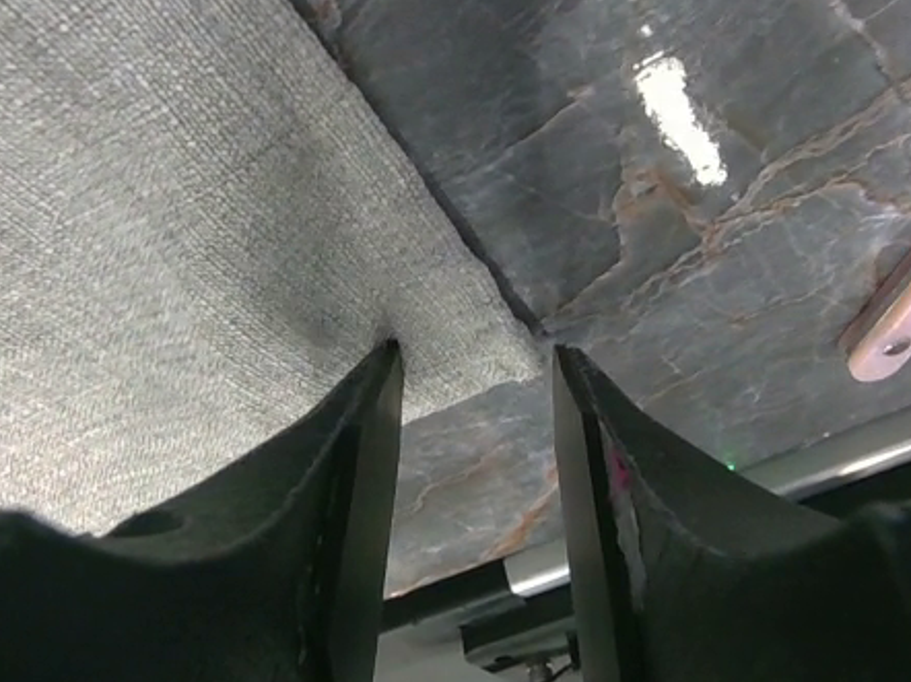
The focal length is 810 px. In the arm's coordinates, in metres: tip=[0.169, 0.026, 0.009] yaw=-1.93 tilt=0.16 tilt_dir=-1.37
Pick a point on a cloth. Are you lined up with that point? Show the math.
Cloth: at (128, 221)
Going straight down, the gripper lands at: (471, 345)
Error right in the picture ≈ -0.051 m
Error up in the picture ≈ 0.041 m
Picture right, in the arm's axes = (cos(yaw), sin(yaw)) = (cos(-1.93), sin(-1.93)) = (-0.352, -0.936)
Picture up, in the arm's axes = (-sin(yaw), cos(yaw)) = (0.936, -0.352)
Move = error right * picture right + error up * picture up = -0.051 * (-0.352, -0.936) + 0.041 * (0.936, -0.352) = (0.056, 0.033) m
Target = tip + move = (0.169, 0.026) + (0.056, 0.033) = (0.225, 0.059) m
Length of the move = sqrt(0.056^2 + 0.033^2) = 0.065 m
Lined up (within 0.02 m)? 0.065 >= 0.02, so no
